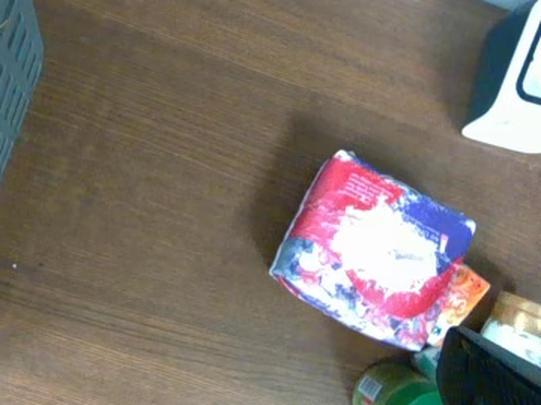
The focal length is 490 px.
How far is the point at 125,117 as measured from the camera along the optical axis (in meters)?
0.428

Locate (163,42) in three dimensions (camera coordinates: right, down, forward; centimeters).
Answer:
(-10.0, -14.9, 44.0)

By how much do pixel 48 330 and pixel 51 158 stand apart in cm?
15.1

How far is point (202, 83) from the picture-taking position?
1.462ft

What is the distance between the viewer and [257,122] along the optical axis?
1.494 feet

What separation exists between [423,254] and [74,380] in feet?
1.017

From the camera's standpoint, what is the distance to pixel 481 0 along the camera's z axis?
0.514 meters

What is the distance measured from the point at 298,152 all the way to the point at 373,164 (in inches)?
2.89

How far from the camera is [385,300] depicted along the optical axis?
15.97 inches

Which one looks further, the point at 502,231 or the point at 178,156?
the point at 502,231

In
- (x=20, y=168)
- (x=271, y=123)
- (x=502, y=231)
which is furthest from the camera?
(x=502, y=231)

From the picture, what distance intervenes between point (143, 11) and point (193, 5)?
0.154 feet

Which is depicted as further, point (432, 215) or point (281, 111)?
point (281, 111)

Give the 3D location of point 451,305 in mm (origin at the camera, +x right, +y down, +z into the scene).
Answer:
(154, 89, 449)

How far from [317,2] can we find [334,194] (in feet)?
0.651

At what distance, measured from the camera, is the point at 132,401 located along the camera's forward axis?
415mm

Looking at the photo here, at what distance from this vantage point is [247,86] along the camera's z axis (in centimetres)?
45.5

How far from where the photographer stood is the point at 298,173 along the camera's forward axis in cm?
46.1

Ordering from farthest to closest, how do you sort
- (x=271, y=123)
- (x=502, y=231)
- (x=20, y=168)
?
(x=502, y=231) > (x=271, y=123) > (x=20, y=168)

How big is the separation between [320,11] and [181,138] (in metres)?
0.185

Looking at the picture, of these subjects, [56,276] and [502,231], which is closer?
[56,276]

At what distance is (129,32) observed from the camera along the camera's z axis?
434 mm

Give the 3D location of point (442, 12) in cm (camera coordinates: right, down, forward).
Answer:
(16.9, -18.9, 50.3)
